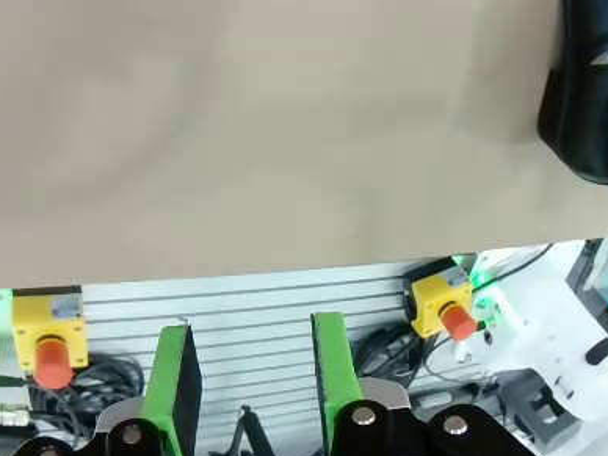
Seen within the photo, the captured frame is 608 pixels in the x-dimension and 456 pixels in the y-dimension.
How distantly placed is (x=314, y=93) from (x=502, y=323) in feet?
1.818

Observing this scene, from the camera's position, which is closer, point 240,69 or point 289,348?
point 240,69

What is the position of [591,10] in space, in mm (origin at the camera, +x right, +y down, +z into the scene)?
(216, -156, 364)

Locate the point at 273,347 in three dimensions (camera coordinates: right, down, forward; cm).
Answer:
(-3.9, 15.9, 74.7)

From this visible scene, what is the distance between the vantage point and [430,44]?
0.374 meters

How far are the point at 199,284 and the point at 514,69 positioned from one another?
0.397 meters

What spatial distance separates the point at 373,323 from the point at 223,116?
0.509 m

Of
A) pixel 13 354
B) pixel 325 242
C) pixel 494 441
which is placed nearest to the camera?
pixel 494 441

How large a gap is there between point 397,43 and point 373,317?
48.7cm

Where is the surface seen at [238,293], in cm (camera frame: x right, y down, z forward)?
(-7.5, 7.7, 65.8)

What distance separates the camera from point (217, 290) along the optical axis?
640mm

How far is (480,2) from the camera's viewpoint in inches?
14.44

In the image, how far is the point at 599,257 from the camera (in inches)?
100.96

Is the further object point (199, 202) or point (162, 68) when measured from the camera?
point (199, 202)

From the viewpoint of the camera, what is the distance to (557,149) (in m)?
0.445

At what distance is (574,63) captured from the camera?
0.393 m

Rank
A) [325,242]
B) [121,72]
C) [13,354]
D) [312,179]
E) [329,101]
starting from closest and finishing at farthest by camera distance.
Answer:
[121,72] → [329,101] → [312,179] → [325,242] → [13,354]

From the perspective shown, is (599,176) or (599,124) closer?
(599,124)

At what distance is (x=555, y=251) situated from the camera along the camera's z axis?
82.1 centimetres

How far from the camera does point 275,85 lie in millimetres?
350

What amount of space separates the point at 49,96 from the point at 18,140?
35mm

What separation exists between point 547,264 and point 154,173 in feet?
2.126

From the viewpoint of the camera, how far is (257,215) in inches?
16.15
